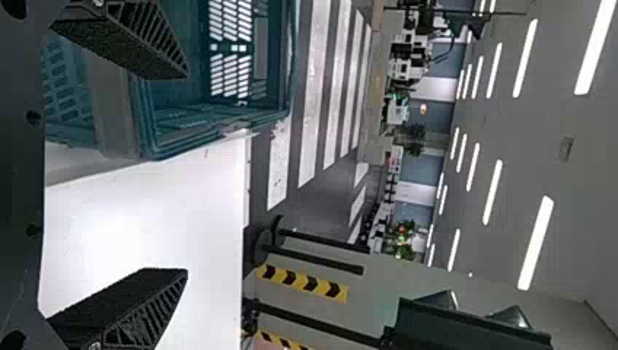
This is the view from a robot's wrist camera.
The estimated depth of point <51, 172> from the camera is 0.32 m.
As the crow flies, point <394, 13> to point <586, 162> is 4.36 m.
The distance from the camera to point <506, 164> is 5.36 m.
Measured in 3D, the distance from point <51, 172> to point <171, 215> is 0.21 m.
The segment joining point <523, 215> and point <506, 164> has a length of 1.43 m.
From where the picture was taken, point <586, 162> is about 2.98 m away.
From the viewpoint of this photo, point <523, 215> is 4.23 m away.
